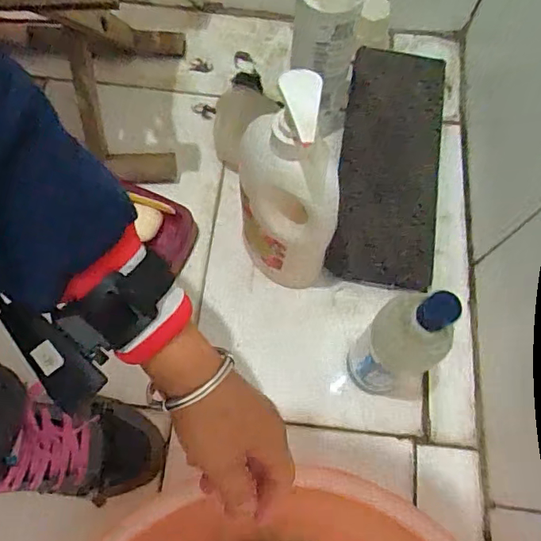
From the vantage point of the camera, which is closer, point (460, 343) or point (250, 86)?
point (460, 343)

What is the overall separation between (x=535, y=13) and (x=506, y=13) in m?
0.04

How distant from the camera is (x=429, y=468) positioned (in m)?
0.50

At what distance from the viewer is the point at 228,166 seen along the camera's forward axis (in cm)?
62.5

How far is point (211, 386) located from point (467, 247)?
1.313 feet

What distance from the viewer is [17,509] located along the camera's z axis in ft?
1.69

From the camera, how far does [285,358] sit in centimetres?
54.1

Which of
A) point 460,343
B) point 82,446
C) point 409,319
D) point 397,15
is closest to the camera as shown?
point 409,319

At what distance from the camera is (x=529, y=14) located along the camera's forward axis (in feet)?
2.17

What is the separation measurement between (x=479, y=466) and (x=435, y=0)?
0.57 m

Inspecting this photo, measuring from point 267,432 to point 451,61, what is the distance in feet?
1.89

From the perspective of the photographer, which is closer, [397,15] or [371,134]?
[371,134]

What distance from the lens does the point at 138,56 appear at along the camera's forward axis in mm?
675

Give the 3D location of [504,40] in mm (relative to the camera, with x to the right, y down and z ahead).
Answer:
(316, -311, 686)

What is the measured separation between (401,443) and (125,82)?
0.55 metres

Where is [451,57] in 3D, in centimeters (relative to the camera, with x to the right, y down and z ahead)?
(24.3, -28.6, 68.2)

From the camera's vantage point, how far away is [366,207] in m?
0.59

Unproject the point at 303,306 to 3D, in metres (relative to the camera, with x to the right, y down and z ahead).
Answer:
(0.036, 0.040, 0.563)

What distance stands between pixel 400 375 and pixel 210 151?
36.2 cm

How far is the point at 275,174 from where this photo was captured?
408 mm

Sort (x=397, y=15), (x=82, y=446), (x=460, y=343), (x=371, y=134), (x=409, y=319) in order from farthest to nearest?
(x=397, y=15)
(x=371, y=134)
(x=460, y=343)
(x=82, y=446)
(x=409, y=319)

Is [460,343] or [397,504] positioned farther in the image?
[460,343]

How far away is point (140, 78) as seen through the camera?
66.6 cm
